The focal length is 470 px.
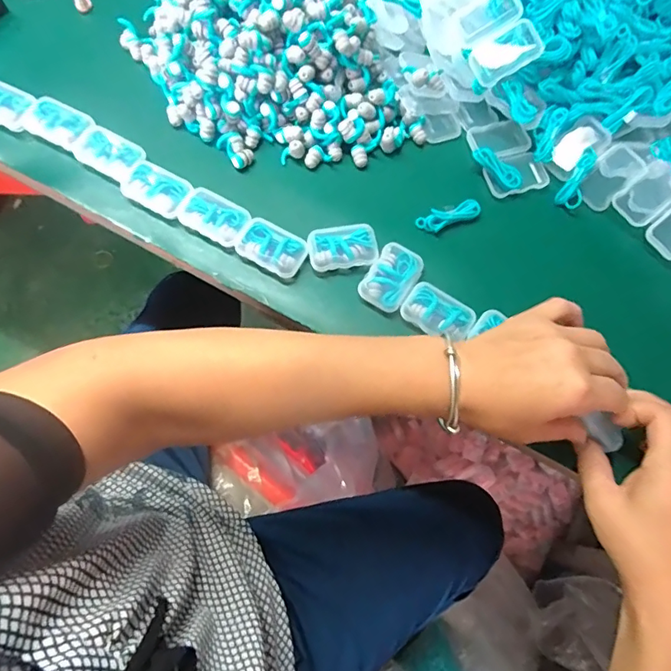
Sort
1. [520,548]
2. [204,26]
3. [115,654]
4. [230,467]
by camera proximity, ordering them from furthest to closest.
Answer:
[520,548]
[230,467]
[204,26]
[115,654]

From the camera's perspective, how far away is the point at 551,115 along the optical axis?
1.378ft

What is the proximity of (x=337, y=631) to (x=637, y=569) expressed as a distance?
10.74 inches

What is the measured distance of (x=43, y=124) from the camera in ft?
1.336

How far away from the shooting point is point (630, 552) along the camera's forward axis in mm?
281

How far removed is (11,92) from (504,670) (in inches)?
45.98

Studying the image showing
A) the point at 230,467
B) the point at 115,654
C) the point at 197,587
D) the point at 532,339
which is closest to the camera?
the point at 115,654

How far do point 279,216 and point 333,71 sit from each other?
0.437ft

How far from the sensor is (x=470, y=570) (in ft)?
1.749

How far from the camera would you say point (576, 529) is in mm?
944

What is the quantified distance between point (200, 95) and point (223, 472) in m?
0.401

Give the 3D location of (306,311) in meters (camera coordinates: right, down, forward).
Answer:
(-0.023, -0.019, 0.381)

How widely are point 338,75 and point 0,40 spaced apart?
0.337 metres

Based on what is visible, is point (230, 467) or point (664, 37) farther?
point (230, 467)

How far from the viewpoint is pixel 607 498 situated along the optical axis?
0.305 meters

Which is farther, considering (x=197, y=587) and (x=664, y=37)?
(x=664, y=37)

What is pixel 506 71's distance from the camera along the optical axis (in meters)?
0.402

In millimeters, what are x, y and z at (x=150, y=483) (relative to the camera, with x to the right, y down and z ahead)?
(-163, 131, 412)

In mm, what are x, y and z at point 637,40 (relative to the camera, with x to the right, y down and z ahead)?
(267, -261, 413)

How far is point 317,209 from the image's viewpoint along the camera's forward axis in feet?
1.451

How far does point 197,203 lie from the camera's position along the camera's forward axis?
0.388m

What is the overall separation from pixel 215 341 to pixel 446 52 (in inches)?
13.28

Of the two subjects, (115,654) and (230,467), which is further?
(230,467)
